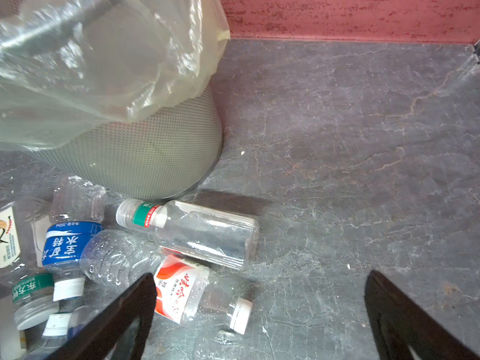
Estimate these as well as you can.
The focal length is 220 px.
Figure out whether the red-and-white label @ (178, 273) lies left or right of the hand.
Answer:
Left
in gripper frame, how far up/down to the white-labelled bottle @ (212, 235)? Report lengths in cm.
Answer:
Down 11.5 cm
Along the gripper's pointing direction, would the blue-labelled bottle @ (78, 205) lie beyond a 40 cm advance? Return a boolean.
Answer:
False
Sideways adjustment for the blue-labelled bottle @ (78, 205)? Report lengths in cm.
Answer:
Left 25.8 cm
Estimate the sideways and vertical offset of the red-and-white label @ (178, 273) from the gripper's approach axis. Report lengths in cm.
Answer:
Left 9.4 cm, down 14.6 cm
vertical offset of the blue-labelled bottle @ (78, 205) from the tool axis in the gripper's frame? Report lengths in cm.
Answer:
Down 11.1 cm
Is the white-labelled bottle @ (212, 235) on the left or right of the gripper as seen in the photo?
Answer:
Left
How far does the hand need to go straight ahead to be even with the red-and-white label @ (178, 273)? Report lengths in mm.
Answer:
Roughly 118 mm
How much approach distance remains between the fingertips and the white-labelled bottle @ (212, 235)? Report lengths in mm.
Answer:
Roughly 144 mm
